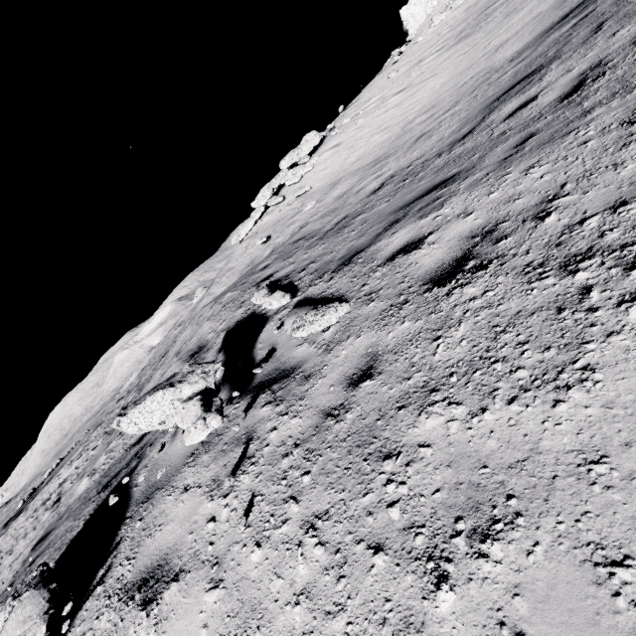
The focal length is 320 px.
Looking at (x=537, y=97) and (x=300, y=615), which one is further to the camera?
(x=537, y=97)

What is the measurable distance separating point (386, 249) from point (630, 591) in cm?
384

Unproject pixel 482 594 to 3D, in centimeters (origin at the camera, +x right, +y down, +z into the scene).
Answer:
(66, 112, 128)

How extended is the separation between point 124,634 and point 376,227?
5.69 meters

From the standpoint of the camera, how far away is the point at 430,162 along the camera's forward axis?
705cm

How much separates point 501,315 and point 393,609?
1869mm

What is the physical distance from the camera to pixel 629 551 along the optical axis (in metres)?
1.13

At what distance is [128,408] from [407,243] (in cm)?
399

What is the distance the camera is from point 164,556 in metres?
2.60

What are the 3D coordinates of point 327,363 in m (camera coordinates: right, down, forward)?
(0.10, 0.46, 3.24)

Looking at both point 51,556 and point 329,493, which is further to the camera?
point 51,556

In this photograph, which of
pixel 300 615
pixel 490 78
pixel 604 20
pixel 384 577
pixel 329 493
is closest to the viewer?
pixel 384 577

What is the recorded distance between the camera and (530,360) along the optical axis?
75.0 inches

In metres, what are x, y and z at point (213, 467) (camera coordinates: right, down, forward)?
(-1.03, 1.47, 3.12)

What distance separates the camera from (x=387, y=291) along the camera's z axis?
141 inches

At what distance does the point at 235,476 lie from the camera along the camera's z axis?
2.81m

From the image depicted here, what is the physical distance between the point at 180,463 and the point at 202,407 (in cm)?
82

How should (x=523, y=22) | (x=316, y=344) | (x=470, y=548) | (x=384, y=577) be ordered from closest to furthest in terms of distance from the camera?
1. (x=470, y=548)
2. (x=384, y=577)
3. (x=316, y=344)
4. (x=523, y=22)

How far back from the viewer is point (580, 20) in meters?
7.19

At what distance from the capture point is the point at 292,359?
3.77 meters

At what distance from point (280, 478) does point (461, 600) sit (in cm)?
144

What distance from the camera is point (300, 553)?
189cm
